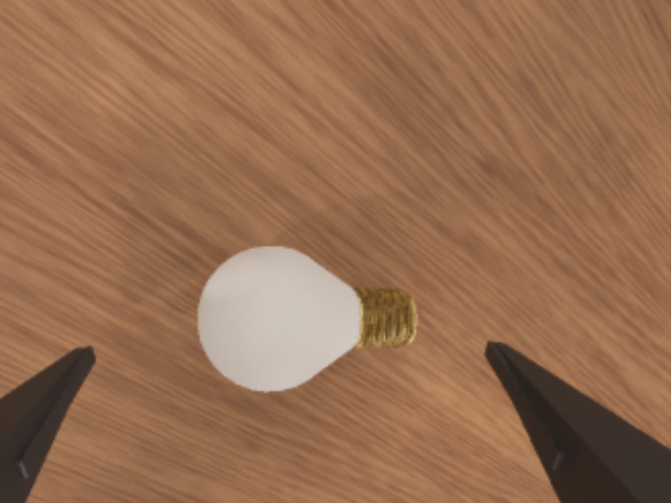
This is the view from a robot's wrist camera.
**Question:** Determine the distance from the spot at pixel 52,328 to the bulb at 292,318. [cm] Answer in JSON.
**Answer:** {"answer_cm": 7}

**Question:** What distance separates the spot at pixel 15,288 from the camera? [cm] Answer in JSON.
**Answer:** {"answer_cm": 11}

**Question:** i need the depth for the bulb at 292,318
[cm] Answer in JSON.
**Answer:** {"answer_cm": 10}

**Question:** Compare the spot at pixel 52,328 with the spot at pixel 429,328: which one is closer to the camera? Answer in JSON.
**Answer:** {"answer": "spot at pixel 52,328"}

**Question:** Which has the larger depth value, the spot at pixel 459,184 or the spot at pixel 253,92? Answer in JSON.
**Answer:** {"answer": "spot at pixel 459,184"}

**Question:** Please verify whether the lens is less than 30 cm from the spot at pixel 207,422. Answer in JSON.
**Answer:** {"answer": true}

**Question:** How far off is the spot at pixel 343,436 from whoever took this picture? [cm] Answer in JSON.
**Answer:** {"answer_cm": 15}

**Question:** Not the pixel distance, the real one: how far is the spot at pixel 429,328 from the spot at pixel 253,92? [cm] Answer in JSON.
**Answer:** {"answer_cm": 10}

